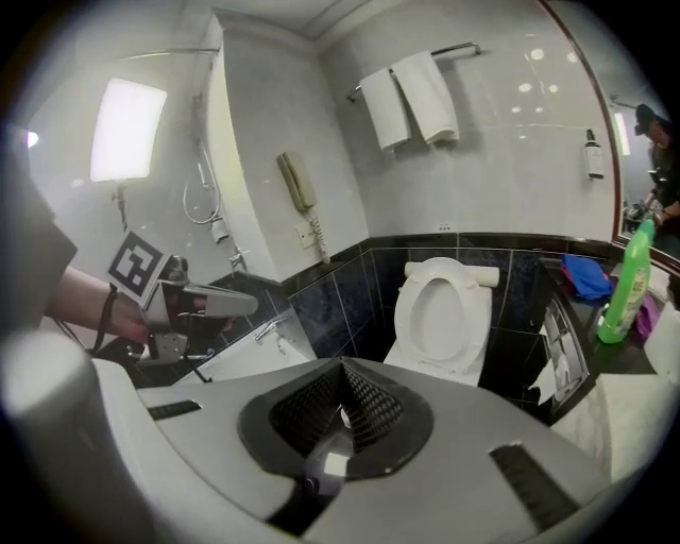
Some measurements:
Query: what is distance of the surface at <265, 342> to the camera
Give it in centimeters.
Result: 105.6
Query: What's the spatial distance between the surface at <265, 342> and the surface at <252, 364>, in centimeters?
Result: 19.1
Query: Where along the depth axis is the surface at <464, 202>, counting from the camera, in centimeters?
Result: 51.0
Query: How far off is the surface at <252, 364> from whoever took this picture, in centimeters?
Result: 89.3
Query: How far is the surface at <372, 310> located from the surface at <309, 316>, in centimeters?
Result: 47.4
